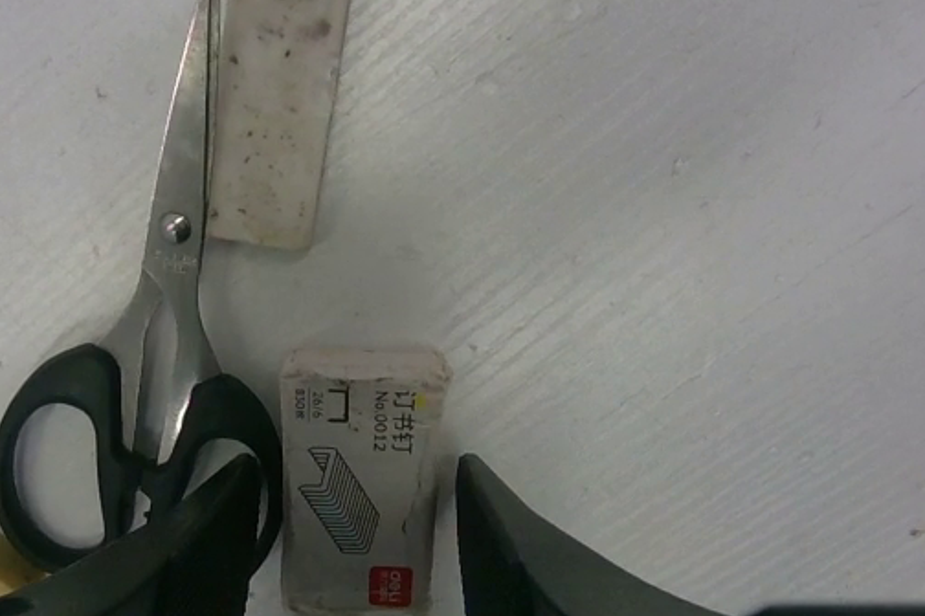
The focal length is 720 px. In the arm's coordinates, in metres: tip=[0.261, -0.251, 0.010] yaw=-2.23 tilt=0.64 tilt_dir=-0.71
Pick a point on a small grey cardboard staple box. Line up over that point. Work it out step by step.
Small grey cardboard staple box: at (360, 409)
Spot straight below the gripper: (349, 501)
Offset right in the image ≈ 0.001 m
Offset up in the image ≈ 0.023 m
Image right, in the arm's axes = (cos(yaw), sin(yaw)) = (cos(-2.23), sin(-2.23)) = (-0.612, -0.790)
Image up, in the arm's axes = (-sin(yaw), cos(yaw)) = (0.790, -0.612)
Move = offset right · image right + offset up · image up = 0.001 · (-0.612, -0.790) + 0.023 · (0.790, -0.612) = (0.018, -0.015) m
New position = tip + move = (0.261, -0.251) + (0.018, -0.015) = (0.279, -0.266) m
Distance to move = √(0.018² + (-0.015)²) = 0.023 m
Lined up before moving (within 0.02 m)? 0.023 ≥ 0.02, so no
